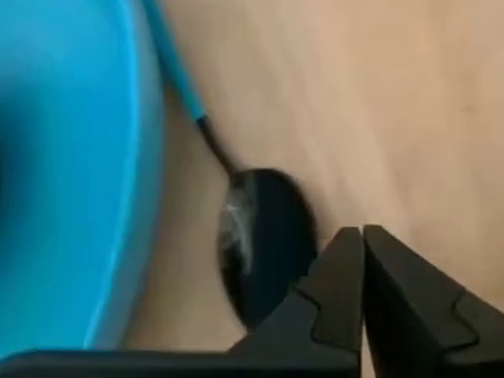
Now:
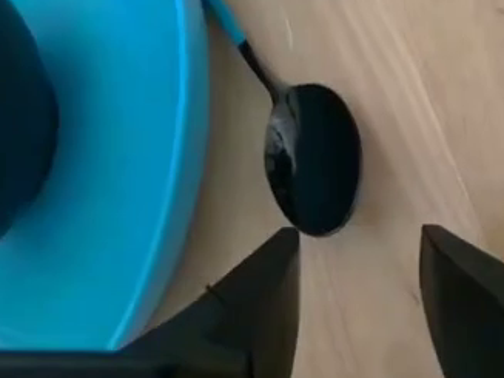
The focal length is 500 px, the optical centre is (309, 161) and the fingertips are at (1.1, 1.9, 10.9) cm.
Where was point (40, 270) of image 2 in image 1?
out of view
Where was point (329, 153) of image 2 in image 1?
[285, 257]
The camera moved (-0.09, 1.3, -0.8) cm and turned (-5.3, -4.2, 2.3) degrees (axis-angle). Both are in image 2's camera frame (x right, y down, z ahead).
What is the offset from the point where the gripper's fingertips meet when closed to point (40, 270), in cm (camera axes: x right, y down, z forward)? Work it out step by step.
Same point in image 1: out of view, so can't triangulate
Depth ≈ 21.3 cm
Right of the camera ≈ -11.6 cm
Down from the camera ≈ 4.7 cm
Offset = (right, down, depth) − fingertips = (-11.6, 4.7, 21.3) − (1.1, 1.9, 10.9) = (-12.7, 2.8, 10.4) cm
Between the fingers? no
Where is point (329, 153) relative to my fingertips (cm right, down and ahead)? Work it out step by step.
Same point in image 1: (285, 257)
Lens distortion: small
Without the rotation = (285, 257) rotated by (5.3, 4.2, -2.3) degrees = (325, 210)
Disparity in y = 210 − 153 = 57 px
Pixels from centre = 210 − 161 = 49 px
Depth = (focal length × move down − pixels from centre × move ahead) ÷ disparity = (500 × 1.3 − 49 × (-0.8)) ÷ 57 = (650 − (-39.2)) ÷ 57 = 689.2 ÷ 57 = 12.1 cm
Right of the camera = (x − centre x) × depth ÷ focal length = (329 − 309) × 12.1 ÷ 500 = 0.5 cm
Down from the camera = (y − centre y) × depth ÷ focal length = (153 − 161) × 12.1 ÷ 500 = -0.2 cm
Offset = (right, down, depth) − fingertips = (0.5, -0.2, 12.1) − (1.1, 1.9, 10.9) = (-0.6, -2.1, 1.2) cm
Between the fingers? no
